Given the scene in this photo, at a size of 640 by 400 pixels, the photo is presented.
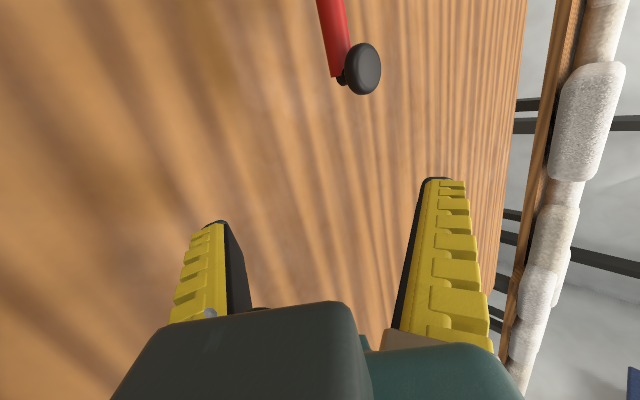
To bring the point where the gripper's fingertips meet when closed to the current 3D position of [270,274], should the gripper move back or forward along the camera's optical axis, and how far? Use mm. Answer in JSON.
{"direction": "forward", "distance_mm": 90}

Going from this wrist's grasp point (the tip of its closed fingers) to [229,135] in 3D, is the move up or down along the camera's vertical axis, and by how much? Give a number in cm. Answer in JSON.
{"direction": "up", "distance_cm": 5.9}

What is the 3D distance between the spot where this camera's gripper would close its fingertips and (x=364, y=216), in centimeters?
18.1

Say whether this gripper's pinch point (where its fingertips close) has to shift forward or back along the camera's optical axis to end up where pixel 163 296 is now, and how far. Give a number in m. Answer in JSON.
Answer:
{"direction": "forward", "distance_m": 0.031}

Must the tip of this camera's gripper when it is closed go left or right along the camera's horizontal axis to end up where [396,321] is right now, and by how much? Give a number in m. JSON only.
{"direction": "right", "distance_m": 0.018}

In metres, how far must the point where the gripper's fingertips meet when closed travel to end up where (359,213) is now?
0.171

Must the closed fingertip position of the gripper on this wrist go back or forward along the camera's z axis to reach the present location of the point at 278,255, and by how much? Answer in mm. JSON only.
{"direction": "forward", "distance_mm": 92}

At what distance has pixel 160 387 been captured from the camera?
30 millimetres

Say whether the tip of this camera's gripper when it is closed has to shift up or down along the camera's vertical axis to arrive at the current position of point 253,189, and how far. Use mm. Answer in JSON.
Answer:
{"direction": "up", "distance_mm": 21}

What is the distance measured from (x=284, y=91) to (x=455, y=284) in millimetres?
188

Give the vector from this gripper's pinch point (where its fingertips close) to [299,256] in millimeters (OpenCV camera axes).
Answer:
(-23, 45, 110)

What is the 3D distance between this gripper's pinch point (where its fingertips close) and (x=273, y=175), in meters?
0.089

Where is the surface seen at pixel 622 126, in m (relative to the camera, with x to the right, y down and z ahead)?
(3.042, -0.739, 2.499)

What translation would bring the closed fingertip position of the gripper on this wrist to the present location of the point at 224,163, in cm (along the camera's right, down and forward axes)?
(-7.3, -3.9, 4.1)

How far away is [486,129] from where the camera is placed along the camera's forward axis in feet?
1.876

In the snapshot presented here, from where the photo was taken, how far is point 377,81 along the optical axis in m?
0.153

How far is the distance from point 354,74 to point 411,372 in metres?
0.141

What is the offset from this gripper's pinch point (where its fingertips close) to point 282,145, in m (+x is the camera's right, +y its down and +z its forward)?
(-0.035, -0.059, 0.071)

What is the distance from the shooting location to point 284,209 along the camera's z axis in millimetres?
228

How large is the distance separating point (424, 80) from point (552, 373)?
449.2cm
